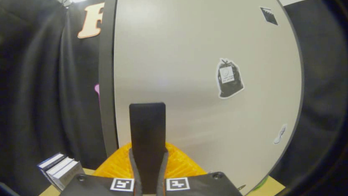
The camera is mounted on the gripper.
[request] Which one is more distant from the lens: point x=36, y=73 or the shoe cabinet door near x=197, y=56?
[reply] Point x=36, y=73
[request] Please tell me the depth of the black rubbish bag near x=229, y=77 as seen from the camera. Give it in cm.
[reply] About 15.0 cm
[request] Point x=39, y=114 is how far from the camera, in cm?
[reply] About 47.7 cm
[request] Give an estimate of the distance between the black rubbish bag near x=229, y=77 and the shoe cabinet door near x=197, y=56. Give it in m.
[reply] About 0.048 m
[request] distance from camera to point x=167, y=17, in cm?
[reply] About 12.7 cm
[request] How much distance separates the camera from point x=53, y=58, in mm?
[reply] About 554 mm
